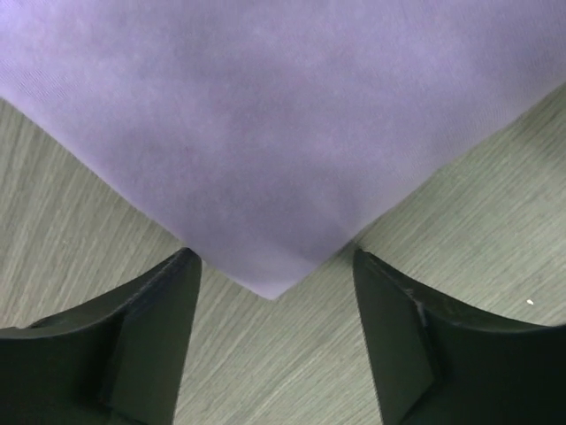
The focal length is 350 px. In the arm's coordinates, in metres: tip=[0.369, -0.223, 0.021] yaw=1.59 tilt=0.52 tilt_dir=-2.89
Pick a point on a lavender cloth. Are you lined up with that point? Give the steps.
Lavender cloth: pixel (266, 126)
Where the gripper would land: (276, 256)
Gap right in the image ≈ -0.003 m
Gap up in the image ≈ 0.055 m
Image right, in the arm's axes = (cos(yaw), sin(yaw)) = (cos(1.59), sin(1.59)) = (-0.019, 1.000)
Image up, in the arm's axes = (-sin(yaw), cos(yaw)) = (-1.000, -0.019)
Move = gap right × image right + gap up × image up = -0.003 × (-0.019, 1.000) + 0.055 × (-1.000, -0.019) = (-0.055, -0.004) m
New position = tip + move = (0.369, -0.223) + (-0.055, -0.004) = (0.314, -0.227) m
Length of the move = √((-0.055)² + (-0.004)²) = 0.055 m
Lined up (within 0.02 m)? 0.055 ≥ 0.02, so no
